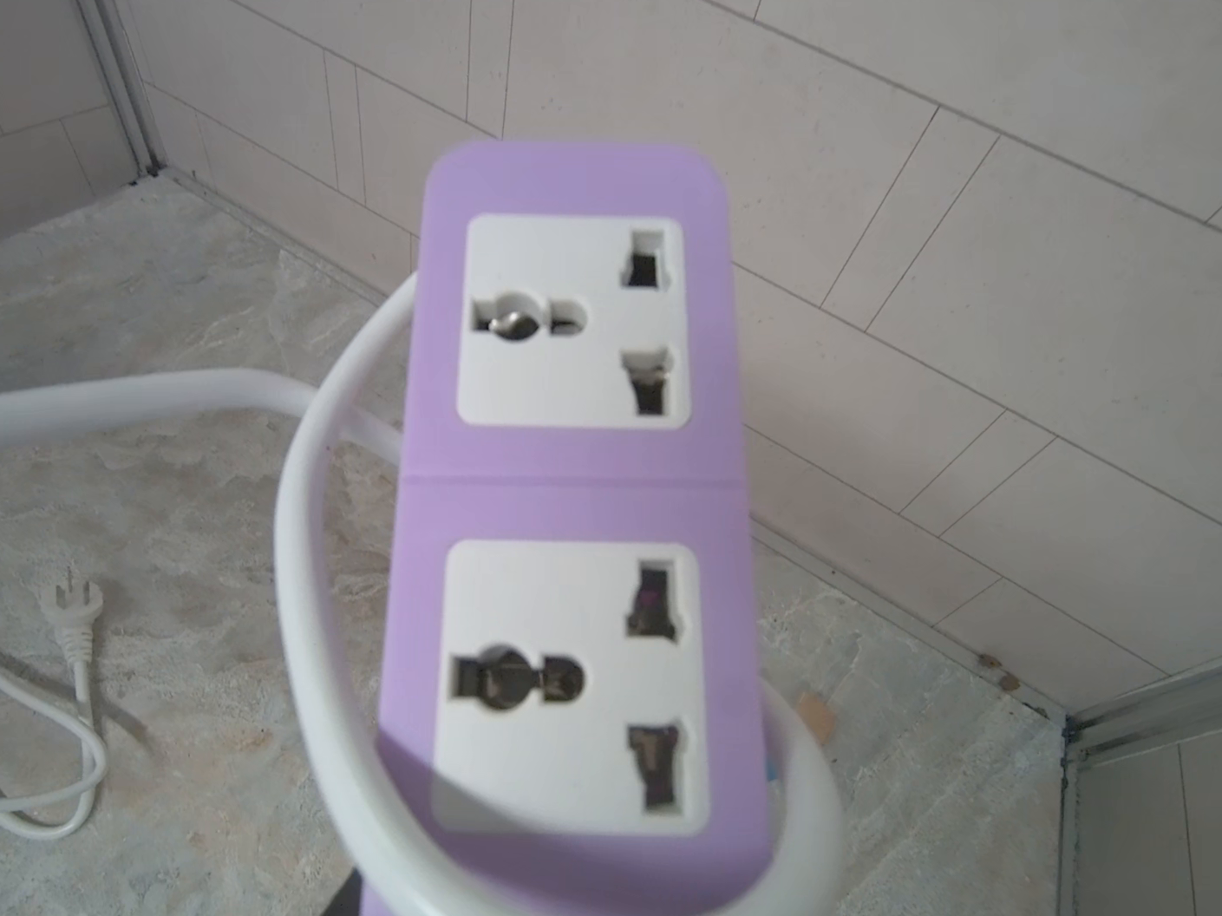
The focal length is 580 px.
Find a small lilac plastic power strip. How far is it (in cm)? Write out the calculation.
Position in the image: (491, 481)
Edges: (394, 543), (747, 522)
Span in the image = sqrt((747 - 394)**2 + (543 - 522)**2) = 354 px
Physical span ~ 4.7 cm
Distance from the camera = focal length * physical span / span in the image = 580 * 4.7 / 354 = 7.7 cm
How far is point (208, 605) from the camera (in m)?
0.45
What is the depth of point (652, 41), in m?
0.39
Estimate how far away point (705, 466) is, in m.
0.08
